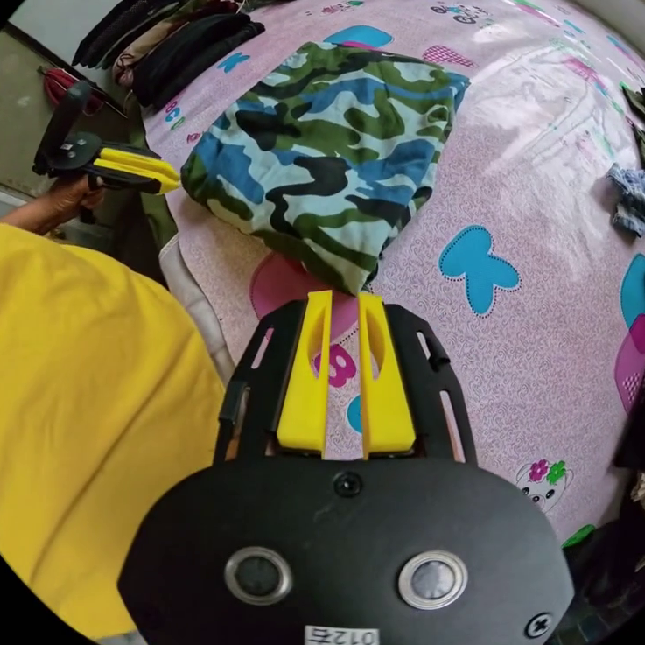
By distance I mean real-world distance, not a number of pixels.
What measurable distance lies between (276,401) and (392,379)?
0.121 ft

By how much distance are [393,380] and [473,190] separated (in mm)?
254

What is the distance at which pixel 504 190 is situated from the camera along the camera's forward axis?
0.205 m

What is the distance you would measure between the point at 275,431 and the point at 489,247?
0.859 ft

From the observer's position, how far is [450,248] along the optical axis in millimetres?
220

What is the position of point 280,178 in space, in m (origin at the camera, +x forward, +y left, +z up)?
(0.218, 0.044, 0.142)

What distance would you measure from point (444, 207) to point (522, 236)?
0.099 metres

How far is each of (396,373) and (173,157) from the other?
0.512 metres

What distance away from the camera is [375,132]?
0.681 ft

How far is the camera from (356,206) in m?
0.194

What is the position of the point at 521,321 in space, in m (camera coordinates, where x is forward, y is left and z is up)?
(0.208, -0.208, -0.005)

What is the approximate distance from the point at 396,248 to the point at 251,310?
0.576ft

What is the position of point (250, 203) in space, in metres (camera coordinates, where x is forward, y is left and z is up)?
(0.221, 0.073, 0.116)

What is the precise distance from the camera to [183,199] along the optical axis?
1.077 ft

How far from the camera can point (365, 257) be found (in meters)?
0.187

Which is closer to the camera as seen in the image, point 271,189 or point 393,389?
point 393,389

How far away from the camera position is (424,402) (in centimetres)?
6.9

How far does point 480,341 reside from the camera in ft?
0.718

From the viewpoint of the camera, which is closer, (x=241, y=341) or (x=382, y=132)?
(x=382, y=132)

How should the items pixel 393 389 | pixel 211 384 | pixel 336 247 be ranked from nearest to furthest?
1. pixel 393 389
2. pixel 336 247
3. pixel 211 384

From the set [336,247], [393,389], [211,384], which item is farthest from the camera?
[211,384]

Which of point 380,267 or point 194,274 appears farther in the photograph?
point 194,274

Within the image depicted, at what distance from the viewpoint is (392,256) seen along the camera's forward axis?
230 mm
